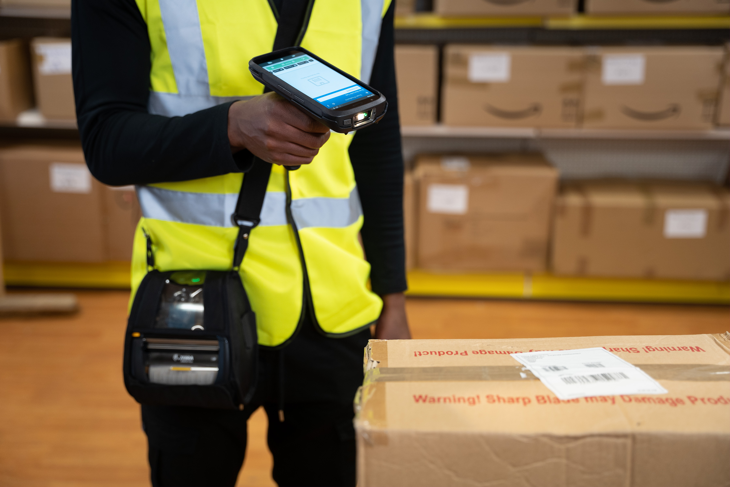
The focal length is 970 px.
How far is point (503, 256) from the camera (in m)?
3.144
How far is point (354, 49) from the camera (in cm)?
128.4
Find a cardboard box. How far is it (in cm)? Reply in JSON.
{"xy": [512, 85], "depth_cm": 290.7}
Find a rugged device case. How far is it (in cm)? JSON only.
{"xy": [312, 105], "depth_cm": 108.4}
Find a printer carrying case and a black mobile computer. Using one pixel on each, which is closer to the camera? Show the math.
Printer carrying case: pixel (198, 325), depth ~ 123.3 cm
Black mobile computer: pixel (320, 88), depth ~ 111.2 cm
Comparison: 111.2 < 123.3
Answer: black mobile computer
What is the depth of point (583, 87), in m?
2.896
